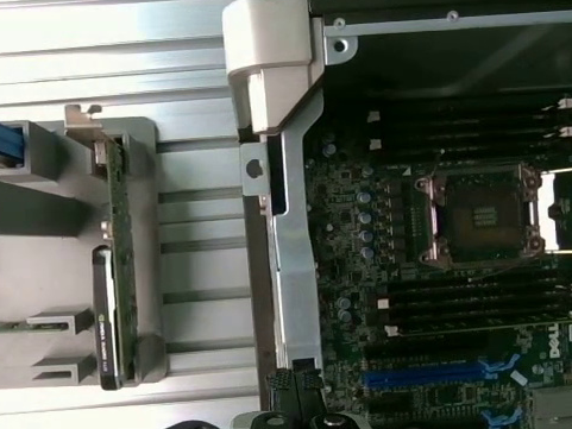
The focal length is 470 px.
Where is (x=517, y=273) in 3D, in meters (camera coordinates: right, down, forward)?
(0.176, 0.045, 0.357)

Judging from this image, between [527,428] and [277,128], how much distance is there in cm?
31.1

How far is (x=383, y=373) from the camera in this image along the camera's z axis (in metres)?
0.35

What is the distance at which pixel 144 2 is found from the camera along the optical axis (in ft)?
1.24

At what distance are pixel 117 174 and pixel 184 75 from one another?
11.6 centimetres

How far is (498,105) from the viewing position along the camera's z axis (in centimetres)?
36.2

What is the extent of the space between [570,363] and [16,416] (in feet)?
1.43

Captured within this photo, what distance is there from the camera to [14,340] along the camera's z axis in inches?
13.76

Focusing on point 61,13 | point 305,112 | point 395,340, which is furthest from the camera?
point 61,13

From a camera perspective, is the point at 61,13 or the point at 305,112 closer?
the point at 305,112

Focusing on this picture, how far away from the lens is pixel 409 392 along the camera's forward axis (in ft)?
1.15

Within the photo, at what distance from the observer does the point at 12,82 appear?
0.37 metres

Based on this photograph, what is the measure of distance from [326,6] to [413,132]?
0.557ft

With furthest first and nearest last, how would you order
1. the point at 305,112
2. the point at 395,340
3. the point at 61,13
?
the point at 61,13
the point at 395,340
the point at 305,112

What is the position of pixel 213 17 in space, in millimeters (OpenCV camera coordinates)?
(-58, -156, 378)

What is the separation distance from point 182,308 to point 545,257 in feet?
0.92

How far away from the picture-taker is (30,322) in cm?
32.7

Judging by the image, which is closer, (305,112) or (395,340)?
(305,112)

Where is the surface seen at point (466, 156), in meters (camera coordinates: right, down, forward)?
(0.136, -0.043, 0.360)

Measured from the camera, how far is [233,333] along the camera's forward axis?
1.187 ft

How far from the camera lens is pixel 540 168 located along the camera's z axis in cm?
36.2

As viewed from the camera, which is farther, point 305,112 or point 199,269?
point 199,269

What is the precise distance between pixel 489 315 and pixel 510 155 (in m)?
0.12
